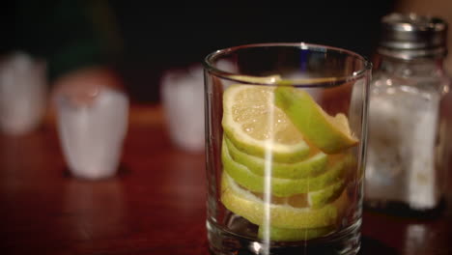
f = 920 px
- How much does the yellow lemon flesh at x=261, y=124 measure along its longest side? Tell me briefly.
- Probably 4.4 cm.
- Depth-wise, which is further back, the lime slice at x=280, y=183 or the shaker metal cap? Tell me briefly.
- Farther: the shaker metal cap
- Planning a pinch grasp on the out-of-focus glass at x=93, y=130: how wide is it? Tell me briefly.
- About 4.1 cm.
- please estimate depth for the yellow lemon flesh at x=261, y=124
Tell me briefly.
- Around 40.2 cm.
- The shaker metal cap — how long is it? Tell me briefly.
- Roughly 3.4 cm.
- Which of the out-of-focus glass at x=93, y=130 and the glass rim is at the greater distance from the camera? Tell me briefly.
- The out-of-focus glass is farther.
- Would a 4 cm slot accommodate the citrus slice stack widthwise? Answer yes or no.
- no
